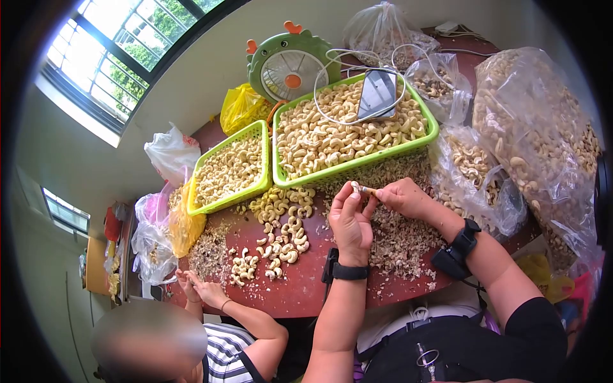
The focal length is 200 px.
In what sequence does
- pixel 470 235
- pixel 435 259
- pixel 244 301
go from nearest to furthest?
pixel 470 235 < pixel 435 259 < pixel 244 301

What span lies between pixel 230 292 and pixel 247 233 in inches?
6.87

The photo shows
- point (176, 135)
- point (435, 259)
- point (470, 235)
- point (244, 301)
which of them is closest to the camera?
point (470, 235)

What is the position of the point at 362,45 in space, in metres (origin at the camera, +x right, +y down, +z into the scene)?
(0.177, -0.541, 0.509)

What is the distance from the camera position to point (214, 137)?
0.848 m

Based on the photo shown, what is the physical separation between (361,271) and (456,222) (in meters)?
0.178

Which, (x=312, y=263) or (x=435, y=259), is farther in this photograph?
(x=312, y=263)

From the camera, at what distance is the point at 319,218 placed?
1.417 feet

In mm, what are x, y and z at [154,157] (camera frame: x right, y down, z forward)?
(-708, -197, 656)

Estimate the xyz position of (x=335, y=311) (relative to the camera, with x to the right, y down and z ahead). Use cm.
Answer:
(3.9, 18.6, 29.0)

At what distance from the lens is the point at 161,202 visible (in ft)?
2.391

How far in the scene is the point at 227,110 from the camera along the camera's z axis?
0.616 meters

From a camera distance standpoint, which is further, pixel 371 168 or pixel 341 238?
pixel 371 168

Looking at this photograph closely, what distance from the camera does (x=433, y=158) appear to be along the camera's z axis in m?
0.321

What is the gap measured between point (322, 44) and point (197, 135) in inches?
33.84

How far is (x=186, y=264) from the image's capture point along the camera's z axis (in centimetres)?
57.5

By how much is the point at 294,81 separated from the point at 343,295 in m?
0.501

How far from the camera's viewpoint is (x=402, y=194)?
290mm

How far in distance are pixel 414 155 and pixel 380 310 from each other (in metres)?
0.370

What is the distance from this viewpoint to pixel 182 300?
0.559m

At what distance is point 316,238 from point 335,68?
419mm

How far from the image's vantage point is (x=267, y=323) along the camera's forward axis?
0.356 metres

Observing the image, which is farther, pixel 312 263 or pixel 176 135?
pixel 176 135
